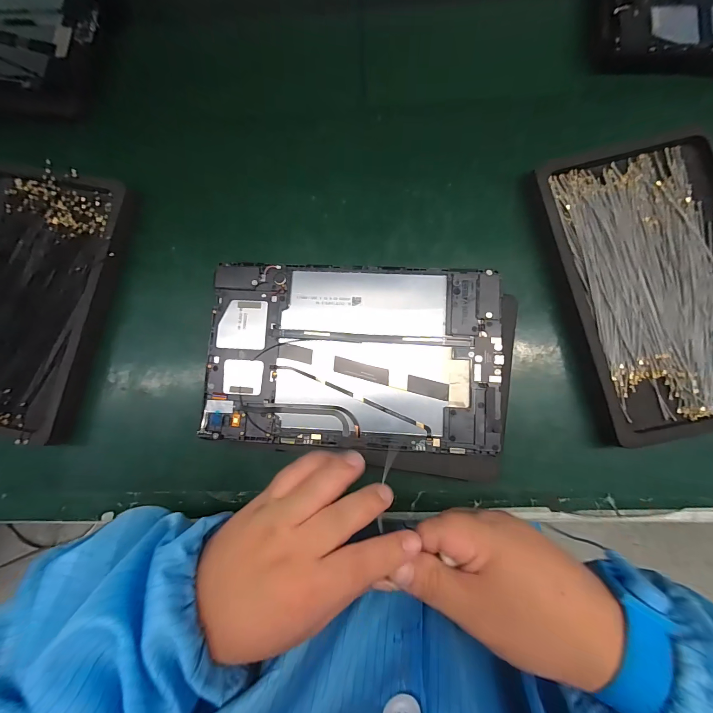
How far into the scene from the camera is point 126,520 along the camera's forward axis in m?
0.197

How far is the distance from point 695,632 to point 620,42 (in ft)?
1.465

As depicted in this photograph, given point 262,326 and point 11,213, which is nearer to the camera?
point 262,326

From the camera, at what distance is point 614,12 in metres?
0.305

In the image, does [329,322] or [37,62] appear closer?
[329,322]

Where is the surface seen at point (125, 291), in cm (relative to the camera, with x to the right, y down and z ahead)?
(-21.7, -6.1, 31.2)

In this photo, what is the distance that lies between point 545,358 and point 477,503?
0.138 metres

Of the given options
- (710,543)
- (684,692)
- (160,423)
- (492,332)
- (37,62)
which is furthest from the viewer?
(710,543)

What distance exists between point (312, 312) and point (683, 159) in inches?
13.74

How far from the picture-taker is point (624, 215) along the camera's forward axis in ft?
0.933

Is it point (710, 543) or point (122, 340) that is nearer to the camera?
point (122, 340)

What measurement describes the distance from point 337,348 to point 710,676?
0.255 meters

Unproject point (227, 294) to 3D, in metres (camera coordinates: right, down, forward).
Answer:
(-0.110, -0.053, 0.285)

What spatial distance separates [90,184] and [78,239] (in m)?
0.053

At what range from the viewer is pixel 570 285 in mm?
278

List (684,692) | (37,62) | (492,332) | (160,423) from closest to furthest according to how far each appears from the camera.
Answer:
1. (684,692)
2. (492,332)
3. (160,423)
4. (37,62)

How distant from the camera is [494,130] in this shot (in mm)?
321

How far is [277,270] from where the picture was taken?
284 millimetres

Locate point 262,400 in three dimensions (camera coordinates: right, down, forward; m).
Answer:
(-0.078, 0.036, 0.276)

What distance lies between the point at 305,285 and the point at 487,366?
165 millimetres

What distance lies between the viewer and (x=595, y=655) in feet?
0.477

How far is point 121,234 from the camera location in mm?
305

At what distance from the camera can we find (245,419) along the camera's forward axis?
10.77 inches
